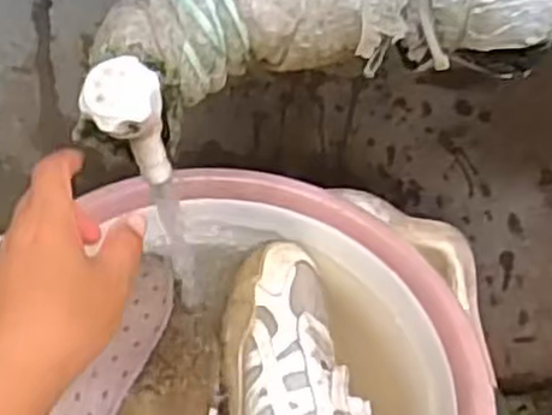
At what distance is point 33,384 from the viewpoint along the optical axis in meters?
0.37

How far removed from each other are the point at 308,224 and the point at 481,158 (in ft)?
0.66

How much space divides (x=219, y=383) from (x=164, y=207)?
135mm

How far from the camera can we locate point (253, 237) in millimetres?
673

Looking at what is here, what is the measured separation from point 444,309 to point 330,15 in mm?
217

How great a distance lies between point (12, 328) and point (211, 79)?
21.2 cm

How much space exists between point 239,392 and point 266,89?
255mm

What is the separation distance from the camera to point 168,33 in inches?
19.99

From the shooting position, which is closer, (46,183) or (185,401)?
(46,183)

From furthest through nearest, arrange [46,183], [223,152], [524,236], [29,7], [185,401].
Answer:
1. [524,236]
2. [223,152]
3. [29,7]
4. [185,401]
5. [46,183]

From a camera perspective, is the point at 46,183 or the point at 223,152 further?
the point at 223,152

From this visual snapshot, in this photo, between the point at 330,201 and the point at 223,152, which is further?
the point at 223,152

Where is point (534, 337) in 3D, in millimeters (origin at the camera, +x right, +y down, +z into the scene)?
(312, 156, 1038)

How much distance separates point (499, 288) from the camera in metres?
0.95

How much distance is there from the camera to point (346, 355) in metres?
0.67

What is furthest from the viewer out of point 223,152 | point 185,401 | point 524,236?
point 524,236

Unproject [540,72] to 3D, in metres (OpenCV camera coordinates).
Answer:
(0.221, -0.113, 0.705)

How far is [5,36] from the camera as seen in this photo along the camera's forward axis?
0.65 meters

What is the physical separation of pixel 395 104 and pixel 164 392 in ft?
1.03

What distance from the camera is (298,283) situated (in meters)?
0.62

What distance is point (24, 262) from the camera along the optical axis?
1.378 feet

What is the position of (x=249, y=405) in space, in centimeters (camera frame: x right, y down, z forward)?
(-1.8, 13.1, 56.8)

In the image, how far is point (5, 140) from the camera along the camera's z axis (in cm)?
73.9
